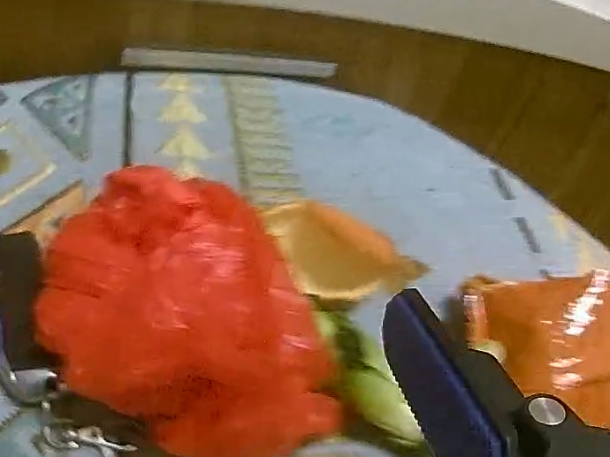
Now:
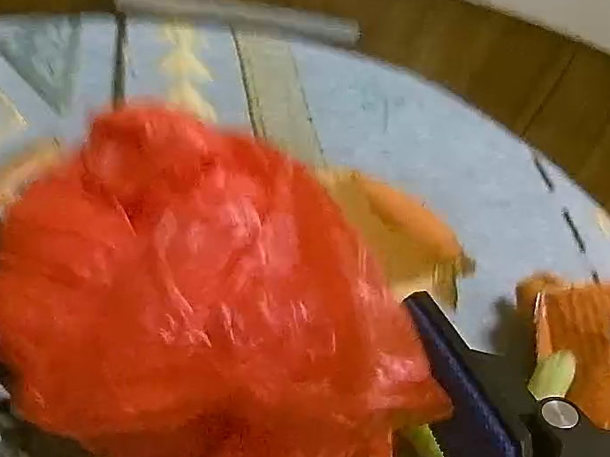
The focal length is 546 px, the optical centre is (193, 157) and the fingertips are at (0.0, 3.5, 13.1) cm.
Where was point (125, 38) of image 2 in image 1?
[132, 92]
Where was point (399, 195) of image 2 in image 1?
[345, 218]
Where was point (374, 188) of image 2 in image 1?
[325, 212]
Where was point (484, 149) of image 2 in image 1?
[446, 168]
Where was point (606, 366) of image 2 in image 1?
[533, 352]
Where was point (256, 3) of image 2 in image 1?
[244, 49]
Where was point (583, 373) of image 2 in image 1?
[512, 359]
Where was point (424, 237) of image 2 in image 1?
[367, 251]
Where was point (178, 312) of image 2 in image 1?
[166, 311]
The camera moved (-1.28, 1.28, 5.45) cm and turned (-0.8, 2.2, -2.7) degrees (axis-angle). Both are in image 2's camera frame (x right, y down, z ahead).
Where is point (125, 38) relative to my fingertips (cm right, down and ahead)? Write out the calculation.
Same point in image 1: (132, 92)
Lens distortion: small
With the camera's turn undone = (132, 92) rotated by (0.8, -2.2, 2.7) degrees = (114, 81)
Parallax in y = 81 - 38 = 43 px
Pixels from centre = 81 - 157 = -76 px
Depth = (focal length · move down - pixels from centre · move ahead) / parallax = (546 · 1.28 - (-76) · 5.45) / 43 = (698.88 - (-414.2)) / 43 = 1113.08 / 43 = 25.9 cm
Right of the camera ≈ -3.3 cm
Down from the camera ≈ -5.8 cm
From the fingertips = (right, down, depth) - fingertips = (-3.3, -5.8, 25.9) - (0.0, 3.5, 13.1) = (-3.3, -9.3, 12.8) cm
If I closed now, would that point be between the fingertips? no
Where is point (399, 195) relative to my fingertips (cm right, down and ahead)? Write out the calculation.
Same point in image 1: (345, 218)
Lens distortion: small
With the camera's turn undone = (345, 218) rotated by (0.8, -2.2, 2.7) degrees = (320, 216)
Parallax in x = 320 - 399 = -79 px
Pixels from centre = 320 - 193 = 127 px
Depth = (focal length · move right - pixels from centre · move ahead) / parallax = (546 · (-1.28) - 127 · 5.45) / (-79) = (-698.88 - 692.15) / (-79) = -1391.03 / (-79) = 17.6 cm
Right of the camera ≈ 7.0 cm
Down from the camera ≈ 1.3 cm
From the fingertips = (right, down, depth) - fingertips = (7.0, 1.3, 17.6) - (0.0, 3.5, 13.1) = (7.0, -2.2, 4.5) cm
If I closed now, would that point be between the fingertips? no
